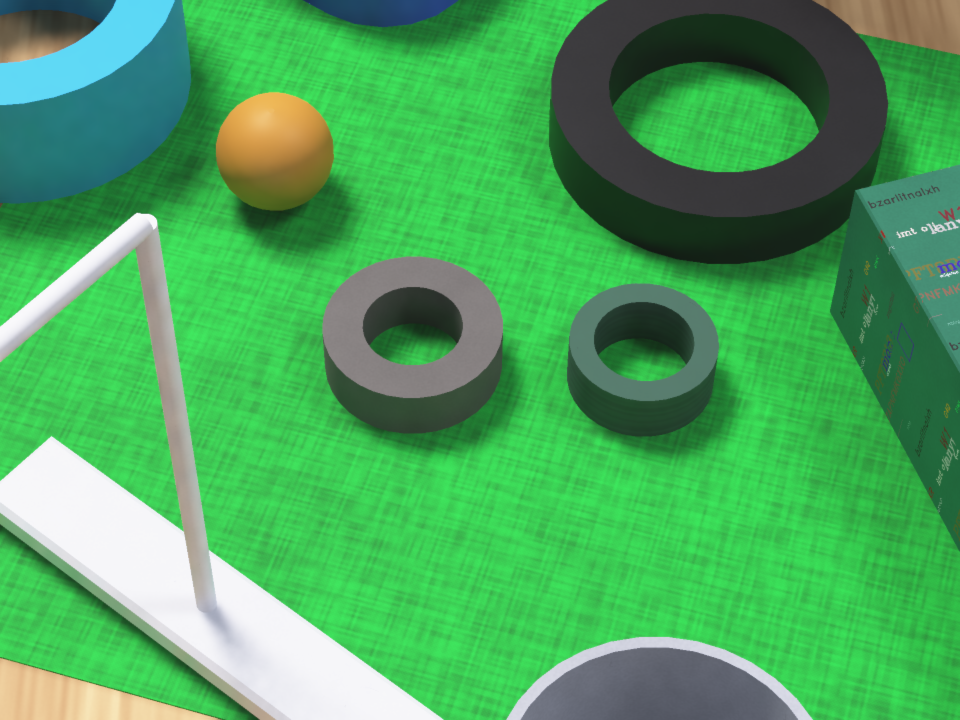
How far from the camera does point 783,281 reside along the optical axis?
0.76m

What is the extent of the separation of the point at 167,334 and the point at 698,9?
0.31 meters

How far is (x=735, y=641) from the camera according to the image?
2.214 feet

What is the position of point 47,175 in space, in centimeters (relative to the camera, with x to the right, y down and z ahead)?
(-14.7, -6.3, 76.9)

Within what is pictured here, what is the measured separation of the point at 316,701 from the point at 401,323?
149 millimetres

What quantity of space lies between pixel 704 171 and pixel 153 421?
0.20 meters

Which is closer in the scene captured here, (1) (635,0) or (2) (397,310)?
(2) (397,310)

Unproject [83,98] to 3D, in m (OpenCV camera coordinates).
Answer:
(-0.131, -0.086, 0.749)

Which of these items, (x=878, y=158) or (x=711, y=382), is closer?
(x=711, y=382)

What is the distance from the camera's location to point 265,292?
0.76 m

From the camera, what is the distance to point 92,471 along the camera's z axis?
0.70m

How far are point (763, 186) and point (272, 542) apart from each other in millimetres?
203

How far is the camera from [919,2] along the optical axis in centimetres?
84.4

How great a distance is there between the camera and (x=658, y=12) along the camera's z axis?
804 millimetres

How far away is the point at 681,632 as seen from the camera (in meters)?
0.68

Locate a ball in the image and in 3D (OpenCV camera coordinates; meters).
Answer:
[274, 151], at (-0.068, -0.069, 0.747)

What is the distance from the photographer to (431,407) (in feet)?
2.33
